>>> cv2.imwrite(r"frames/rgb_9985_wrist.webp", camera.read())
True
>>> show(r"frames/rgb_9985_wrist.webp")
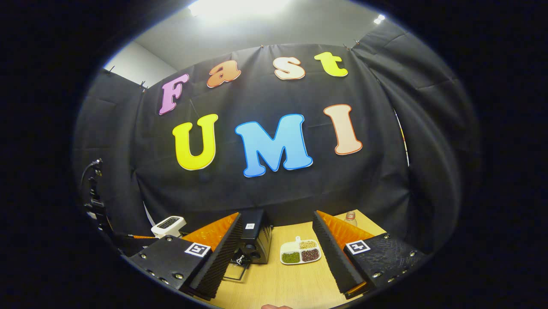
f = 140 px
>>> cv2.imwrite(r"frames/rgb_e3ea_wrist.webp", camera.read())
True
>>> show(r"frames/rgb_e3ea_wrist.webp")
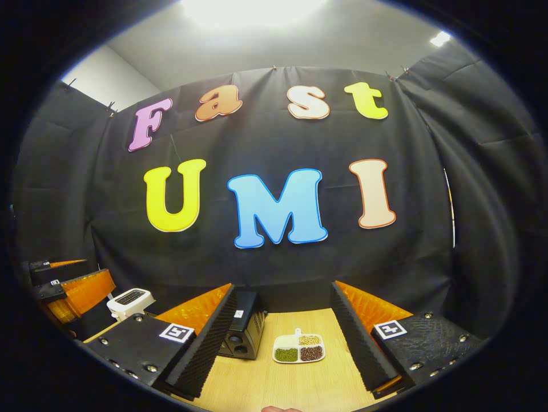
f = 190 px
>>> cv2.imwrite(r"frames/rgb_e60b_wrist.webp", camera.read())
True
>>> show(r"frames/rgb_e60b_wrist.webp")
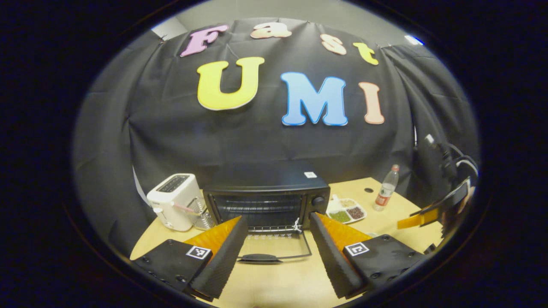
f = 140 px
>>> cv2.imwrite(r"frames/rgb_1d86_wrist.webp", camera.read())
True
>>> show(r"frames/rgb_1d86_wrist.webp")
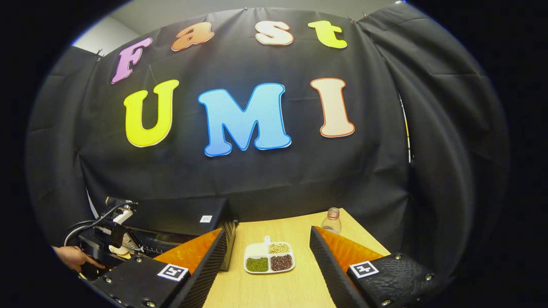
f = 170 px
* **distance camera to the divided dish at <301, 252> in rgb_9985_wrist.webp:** 42.1 cm.
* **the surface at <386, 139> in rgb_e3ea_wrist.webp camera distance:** 63.8 cm.
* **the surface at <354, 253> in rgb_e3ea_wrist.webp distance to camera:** 63.0 cm.
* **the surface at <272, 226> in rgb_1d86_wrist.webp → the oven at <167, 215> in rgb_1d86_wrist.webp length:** 42.7 cm.
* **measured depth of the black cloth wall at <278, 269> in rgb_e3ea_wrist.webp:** 66.3 cm.
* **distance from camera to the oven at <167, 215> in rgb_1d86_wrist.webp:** 40.4 cm.
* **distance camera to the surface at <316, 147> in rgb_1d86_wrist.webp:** 65.3 cm.
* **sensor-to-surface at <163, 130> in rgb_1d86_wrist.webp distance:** 58.9 cm.
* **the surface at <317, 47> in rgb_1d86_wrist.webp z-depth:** 62.0 cm.
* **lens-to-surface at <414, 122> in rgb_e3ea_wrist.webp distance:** 59.9 cm.
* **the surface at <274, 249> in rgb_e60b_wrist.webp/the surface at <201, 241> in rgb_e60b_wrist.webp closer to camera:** The surface at <201, 241> in rgb_e60b_wrist.webp.
